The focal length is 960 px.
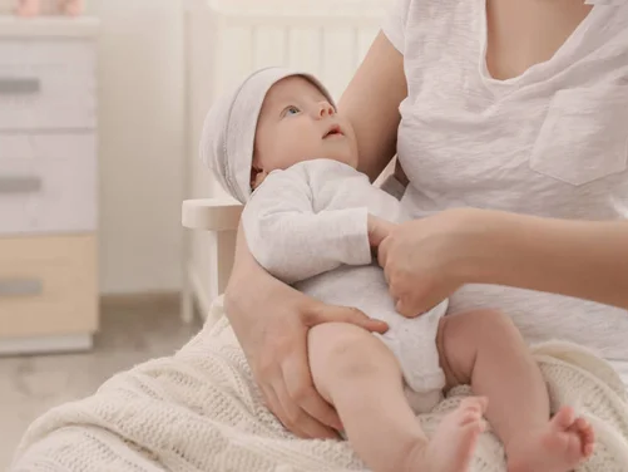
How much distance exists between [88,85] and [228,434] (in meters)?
1.79

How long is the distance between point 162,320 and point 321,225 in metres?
2.03

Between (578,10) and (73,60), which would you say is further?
(73,60)

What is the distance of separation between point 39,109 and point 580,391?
1895 millimetres

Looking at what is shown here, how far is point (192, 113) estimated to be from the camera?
9.21ft

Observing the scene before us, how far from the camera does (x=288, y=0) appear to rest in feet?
9.00

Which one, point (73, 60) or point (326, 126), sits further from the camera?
point (73, 60)

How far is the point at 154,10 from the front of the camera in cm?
288

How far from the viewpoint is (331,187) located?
1.08m

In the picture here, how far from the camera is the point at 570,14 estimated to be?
41.1 inches

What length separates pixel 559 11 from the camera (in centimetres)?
105

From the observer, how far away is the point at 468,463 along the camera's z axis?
0.77 meters

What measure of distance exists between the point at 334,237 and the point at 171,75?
204 cm

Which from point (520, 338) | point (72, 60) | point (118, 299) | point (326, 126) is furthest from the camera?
point (118, 299)

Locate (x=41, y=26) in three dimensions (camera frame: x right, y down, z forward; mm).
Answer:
(-688, -528, 2416)

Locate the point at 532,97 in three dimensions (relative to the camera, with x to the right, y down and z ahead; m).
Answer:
(0.24, -0.15, 1.04)

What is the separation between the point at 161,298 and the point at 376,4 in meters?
1.14

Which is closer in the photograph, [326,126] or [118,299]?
[326,126]

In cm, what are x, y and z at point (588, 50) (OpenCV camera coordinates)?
(29, -20, 101)

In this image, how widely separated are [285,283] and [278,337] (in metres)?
0.10

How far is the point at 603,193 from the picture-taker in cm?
102

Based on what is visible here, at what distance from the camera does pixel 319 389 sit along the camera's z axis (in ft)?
2.99

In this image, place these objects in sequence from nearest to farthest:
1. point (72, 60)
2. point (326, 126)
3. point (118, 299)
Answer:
point (326, 126) < point (72, 60) < point (118, 299)
